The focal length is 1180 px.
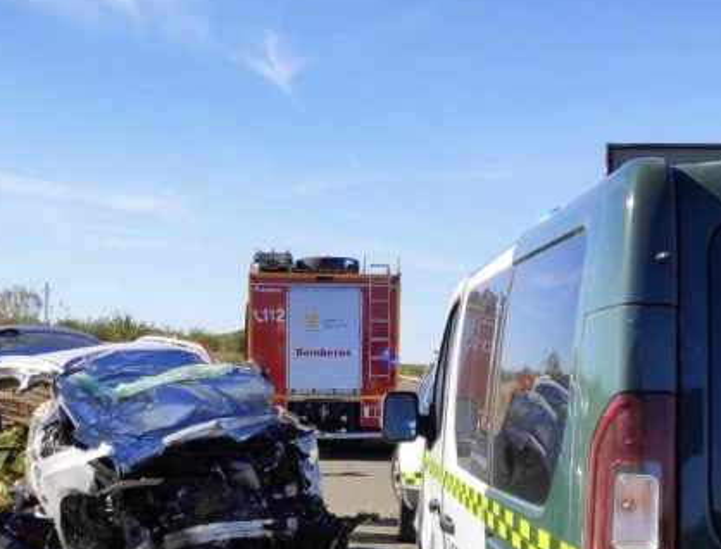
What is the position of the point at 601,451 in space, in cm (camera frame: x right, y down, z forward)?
(50, 37, 242)

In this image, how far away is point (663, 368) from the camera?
2384mm

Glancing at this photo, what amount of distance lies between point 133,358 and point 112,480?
1642 mm

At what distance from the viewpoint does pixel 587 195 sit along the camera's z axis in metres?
2.88

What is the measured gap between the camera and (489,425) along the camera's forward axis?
3926 millimetres

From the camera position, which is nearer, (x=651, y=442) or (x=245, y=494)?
(x=651, y=442)

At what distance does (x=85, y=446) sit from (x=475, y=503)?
152 inches

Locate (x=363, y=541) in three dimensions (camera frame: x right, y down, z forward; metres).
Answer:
(0.03, 2.60, 11.32)

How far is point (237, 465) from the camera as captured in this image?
308 inches

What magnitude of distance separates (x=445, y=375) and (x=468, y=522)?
1677 mm

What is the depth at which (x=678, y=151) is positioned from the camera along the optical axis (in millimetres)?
5585

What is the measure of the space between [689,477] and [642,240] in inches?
19.5

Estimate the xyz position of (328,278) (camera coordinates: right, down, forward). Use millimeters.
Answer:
(-552, 83, 20383)

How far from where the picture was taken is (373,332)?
2022 cm

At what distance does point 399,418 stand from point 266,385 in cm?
287

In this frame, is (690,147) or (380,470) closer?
(690,147)

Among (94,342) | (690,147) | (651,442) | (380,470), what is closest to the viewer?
(651,442)

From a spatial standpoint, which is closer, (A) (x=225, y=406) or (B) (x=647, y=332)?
(B) (x=647, y=332)

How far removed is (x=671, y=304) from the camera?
7.93 feet

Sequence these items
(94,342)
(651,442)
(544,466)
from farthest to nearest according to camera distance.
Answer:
(94,342) → (544,466) → (651,442)

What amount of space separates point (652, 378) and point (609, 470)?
21 cm

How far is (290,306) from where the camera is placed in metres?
20.3

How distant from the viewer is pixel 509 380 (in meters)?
3.63
